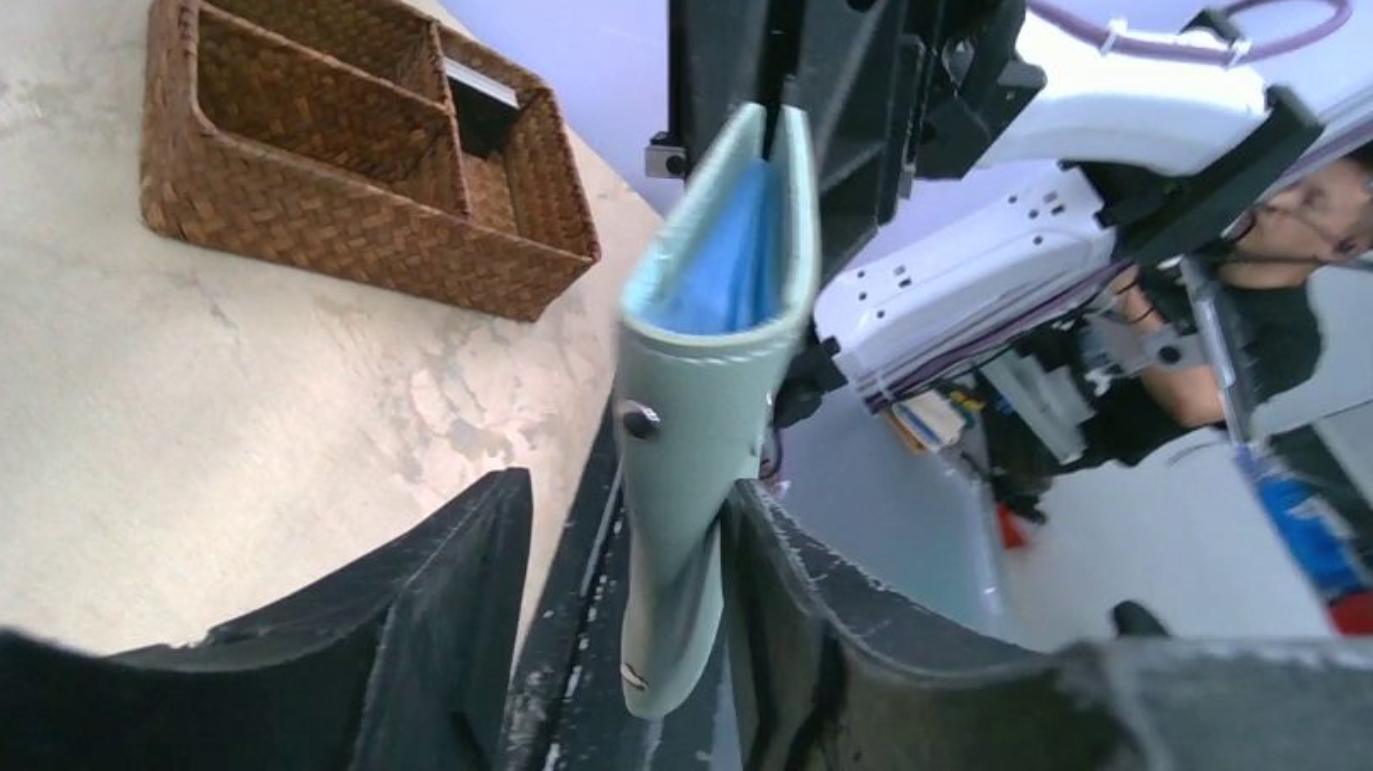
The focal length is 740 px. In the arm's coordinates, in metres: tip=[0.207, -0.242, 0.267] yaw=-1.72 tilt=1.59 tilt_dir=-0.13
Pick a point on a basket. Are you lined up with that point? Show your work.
Basket: at (356, 157)
Spot straight below the gripper: (213, 762)
Offset right in the image: about -0.058 m, ignoring height (the point only appears right of the landing spot because of the viewpoint)
Offset up in the image: about 0.354 m
Image right, in the arm's axes = (cos(yaw), sin(yaw)) = (cos(-1.72), sin(-1.72)) = (-0.149, -0.989)
Image up, in the arm's axes = (-sin(yaw), cos(yaw)) = (0.989, -0.149)
Move = offset right * image right + offset up * image up = -0.058 * (-0.149, -0.989) + 0.354 * (0.989, -0.149) = (0.359, 0.005) m
New position = tip + move = (0.207, -0.242) + (0.359, 0.005) = (0.566, -0.237) m
Length of the move = sqrt(0.359^2 + 0.005^2) = 0.359 m
Lined up (within 0.02 m)? 0.359 >= 0.02, so no
